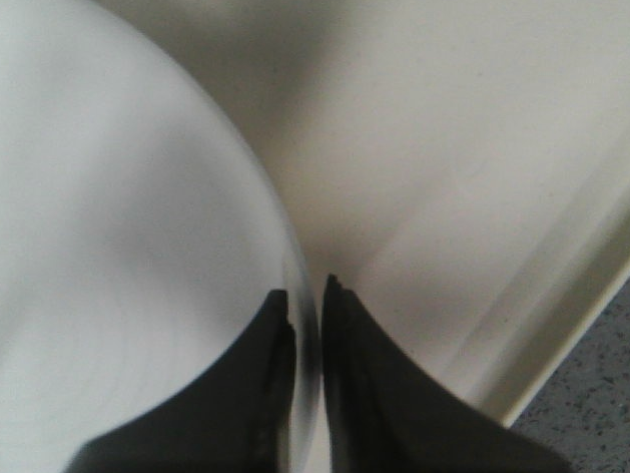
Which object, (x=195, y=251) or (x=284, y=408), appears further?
(x=195, y=251)

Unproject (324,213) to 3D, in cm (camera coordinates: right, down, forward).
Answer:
(0.3, -0.6, 14.0)

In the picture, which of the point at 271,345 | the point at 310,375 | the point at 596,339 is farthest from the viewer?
the point at 596,339

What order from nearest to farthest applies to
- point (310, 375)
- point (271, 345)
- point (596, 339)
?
point (271, 345)
point (310, 375)
point (596, 339)

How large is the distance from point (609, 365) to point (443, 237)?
65mm

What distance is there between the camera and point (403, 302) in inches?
5.72

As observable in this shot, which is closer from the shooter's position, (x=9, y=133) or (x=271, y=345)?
(x=271, y=345)

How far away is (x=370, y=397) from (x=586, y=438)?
118mm

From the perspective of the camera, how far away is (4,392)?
14.5cm

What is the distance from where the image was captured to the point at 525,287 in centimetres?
14.4

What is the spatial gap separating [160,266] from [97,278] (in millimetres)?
18

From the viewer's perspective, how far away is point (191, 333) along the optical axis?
137mm

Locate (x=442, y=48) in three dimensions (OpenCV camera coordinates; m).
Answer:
(0.034, -0.051, 0.131)

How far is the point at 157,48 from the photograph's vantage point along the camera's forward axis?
0.13 meters

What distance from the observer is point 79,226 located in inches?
5.29

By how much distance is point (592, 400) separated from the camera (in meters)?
0.15

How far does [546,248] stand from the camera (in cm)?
14.2

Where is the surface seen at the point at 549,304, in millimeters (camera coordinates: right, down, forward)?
(68, 20, 146)

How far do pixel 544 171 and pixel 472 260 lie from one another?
3.2cm

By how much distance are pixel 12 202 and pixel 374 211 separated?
9.9 cm

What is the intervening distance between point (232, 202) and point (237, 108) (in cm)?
2.7

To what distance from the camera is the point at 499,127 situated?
0.443ft

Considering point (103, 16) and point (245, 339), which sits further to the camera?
point (103, 16)
